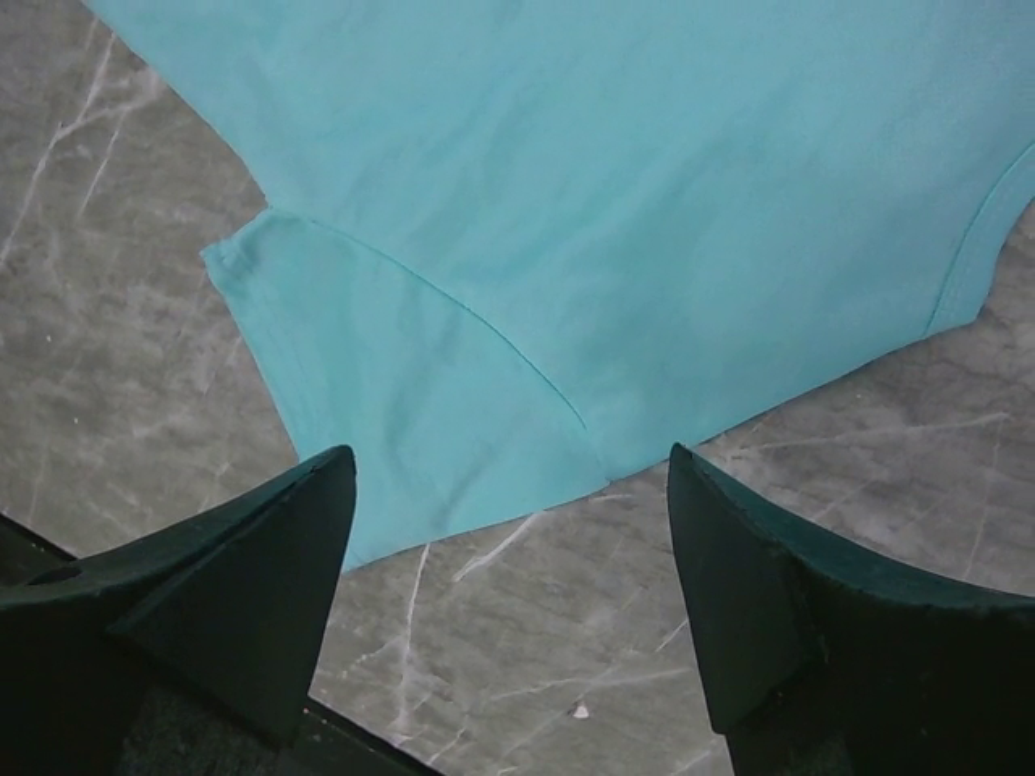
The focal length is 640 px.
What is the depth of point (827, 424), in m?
0.23
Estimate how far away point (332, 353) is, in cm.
28.2
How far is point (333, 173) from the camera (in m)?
0.26
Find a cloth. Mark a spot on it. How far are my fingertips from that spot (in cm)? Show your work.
Where the fingertips would meet: at (507, 464), depth ~ 14.9 cm
Cloth: at (570, 235), depth ~ 24.4 cm
Ahead = object depth - fingertip depth = 24.4 - 14.9 = 9.5 cm
Right of the fingertips ~ 2.1 cm
Down from the fingertips ~ -7.6 cm
Straight-line distance = sqrt(ahead**2 + right**2 + down**2) = sqrt(9.5**2 + 2.1**2 + (-7.6)**2) = 12.3 cm
